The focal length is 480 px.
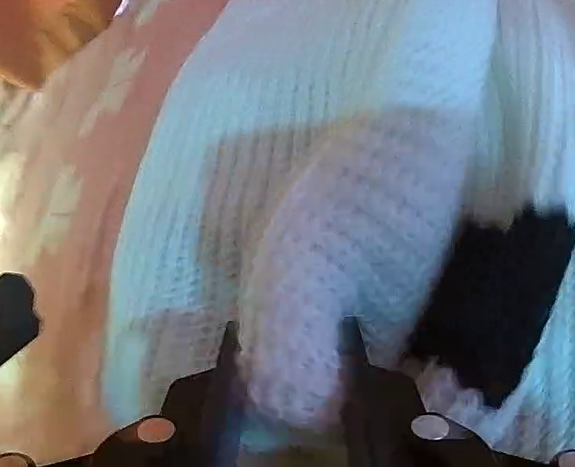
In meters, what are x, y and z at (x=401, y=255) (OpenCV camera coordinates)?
(0.028, 0.006, 0.118)

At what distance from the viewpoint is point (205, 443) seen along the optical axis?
0.252 ft

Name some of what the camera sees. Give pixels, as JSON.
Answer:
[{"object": "white knit sleeve", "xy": [329, 271]}]

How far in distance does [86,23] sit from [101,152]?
29.6 cm

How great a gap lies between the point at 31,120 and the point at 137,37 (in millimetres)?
264

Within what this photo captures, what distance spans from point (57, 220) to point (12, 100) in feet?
1.422

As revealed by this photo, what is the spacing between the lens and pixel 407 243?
0.389 ft

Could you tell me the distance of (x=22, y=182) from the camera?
1.779 ft

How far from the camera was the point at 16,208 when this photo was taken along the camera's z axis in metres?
0.523

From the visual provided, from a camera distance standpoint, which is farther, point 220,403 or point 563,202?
point 563,202

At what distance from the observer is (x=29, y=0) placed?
0.532m

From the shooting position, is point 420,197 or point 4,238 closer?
point 420,197

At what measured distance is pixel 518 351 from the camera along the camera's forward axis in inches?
4.42

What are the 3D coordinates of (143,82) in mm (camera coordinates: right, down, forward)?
(-130, -135, 407)

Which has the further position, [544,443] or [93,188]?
[93,188]

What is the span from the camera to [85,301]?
325 millimetres

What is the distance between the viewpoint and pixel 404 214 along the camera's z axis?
118 mm

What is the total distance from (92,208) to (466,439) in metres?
0.355
